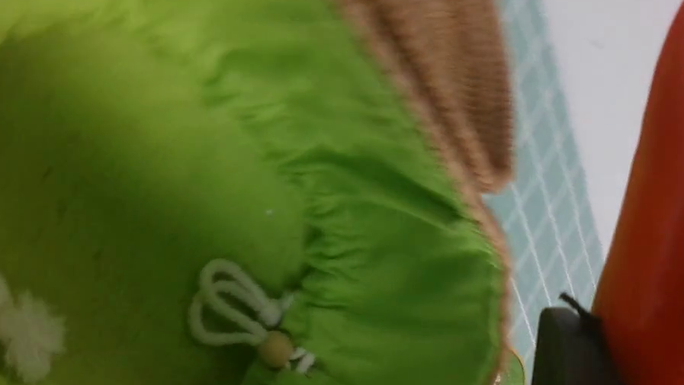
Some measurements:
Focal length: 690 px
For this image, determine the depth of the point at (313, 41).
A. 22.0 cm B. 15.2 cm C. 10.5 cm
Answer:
A
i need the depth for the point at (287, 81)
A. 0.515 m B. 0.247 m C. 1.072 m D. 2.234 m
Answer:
B
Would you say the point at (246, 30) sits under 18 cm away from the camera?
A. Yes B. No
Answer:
B
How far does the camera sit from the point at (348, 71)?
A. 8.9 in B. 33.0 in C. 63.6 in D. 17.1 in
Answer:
A
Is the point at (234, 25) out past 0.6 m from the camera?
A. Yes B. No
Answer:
B
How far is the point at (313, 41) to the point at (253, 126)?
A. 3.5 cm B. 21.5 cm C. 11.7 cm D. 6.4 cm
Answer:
D
